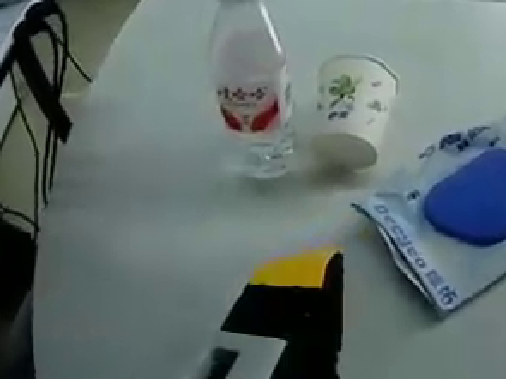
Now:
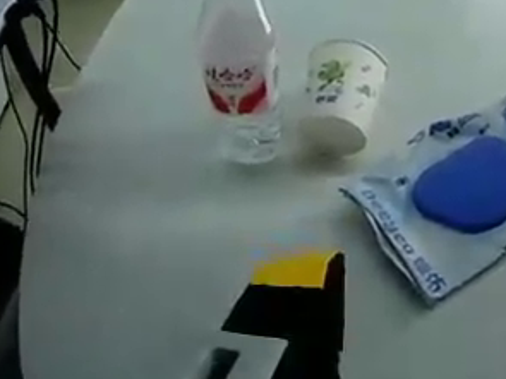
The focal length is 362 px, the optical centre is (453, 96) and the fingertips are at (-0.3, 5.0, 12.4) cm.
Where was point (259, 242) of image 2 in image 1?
[273, 257]
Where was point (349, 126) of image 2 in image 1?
[360, 142]
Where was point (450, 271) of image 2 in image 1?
[461, 283]
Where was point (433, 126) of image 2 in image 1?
[443, 139]
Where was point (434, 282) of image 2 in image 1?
[446, 294]
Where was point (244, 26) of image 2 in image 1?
[255, 47]
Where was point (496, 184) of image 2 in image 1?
out of view
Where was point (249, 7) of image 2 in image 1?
[260, 28]
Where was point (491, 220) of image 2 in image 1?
[501, 232]
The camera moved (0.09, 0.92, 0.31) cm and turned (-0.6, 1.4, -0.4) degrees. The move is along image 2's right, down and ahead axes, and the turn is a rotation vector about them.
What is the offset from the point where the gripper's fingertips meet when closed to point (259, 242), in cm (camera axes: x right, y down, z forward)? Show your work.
In image 1: (273, 257)
Lens distortion: too large to triangulate
Estimated depth ≈ 21.2 cm
Right of the camera ≈ -13.6 cm
Down from the camera ≈ 10.2 cm
Offset = (right, down, depth) - fingertips = (-13.6, 10.2, 21.2) - (-0.3, 5.0, 12.4) = (-13.3, 5.2, 8.8) cm
Would the fingertips close on that exact spot? no
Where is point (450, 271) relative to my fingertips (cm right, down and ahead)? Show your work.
In image 1: (461, 283)
Lens distortion: too large to triangulate
Estimated depth ≈ 23.6 cm
Right of the camera ≈ -0.3 cm
Down from the camera ≈ 12.4 cm
Offset = (right, down, depth) - fingertips = (-0.3, 12.4, 23.6) - (-0.3, 5.0, 12.4) = (0.0, 7.4, 11.2) cm
Would the fingertips close on that exact spot? no
